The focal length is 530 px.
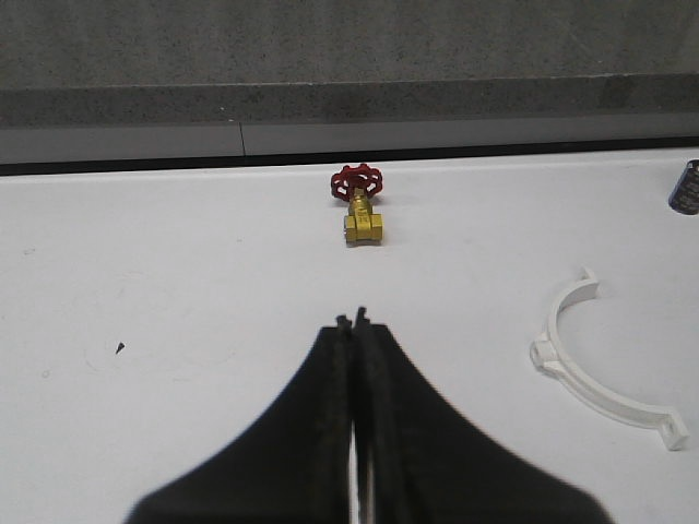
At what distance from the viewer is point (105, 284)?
455mm

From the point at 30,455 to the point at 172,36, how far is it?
1.442 ft

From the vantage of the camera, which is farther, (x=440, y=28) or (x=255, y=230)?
(x=440, y=28)

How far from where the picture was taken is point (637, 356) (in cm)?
40.8

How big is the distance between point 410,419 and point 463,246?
0.429 meters

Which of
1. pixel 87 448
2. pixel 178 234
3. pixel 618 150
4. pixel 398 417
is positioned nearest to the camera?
pixel 398 417

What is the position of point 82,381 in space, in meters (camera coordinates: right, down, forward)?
(-0.191, 0.102, 0.385)

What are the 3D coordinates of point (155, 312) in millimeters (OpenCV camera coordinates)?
(-157, 60, 433)

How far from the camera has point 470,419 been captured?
14.36 inches

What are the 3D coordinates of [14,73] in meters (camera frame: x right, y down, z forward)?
(-0.327, -0.160, 0.526)

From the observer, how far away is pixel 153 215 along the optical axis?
52.3cm

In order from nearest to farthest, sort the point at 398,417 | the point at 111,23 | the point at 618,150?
the point at 398,417
the point at 111,23
the point at 618,150

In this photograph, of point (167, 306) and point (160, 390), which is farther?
point (167, 306)

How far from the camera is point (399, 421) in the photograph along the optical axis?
78 mm

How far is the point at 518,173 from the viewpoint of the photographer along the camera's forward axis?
0.582 meters

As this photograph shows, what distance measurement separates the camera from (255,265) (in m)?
0.474

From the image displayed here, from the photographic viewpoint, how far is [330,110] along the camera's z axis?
0.544m

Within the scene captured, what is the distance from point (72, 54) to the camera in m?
0.561

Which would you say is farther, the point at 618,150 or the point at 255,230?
the point at 618,150

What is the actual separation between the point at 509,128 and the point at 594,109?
86mm

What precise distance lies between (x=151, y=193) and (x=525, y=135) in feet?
1.342

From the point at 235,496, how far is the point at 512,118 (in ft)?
1.903

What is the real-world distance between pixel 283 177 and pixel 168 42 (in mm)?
197
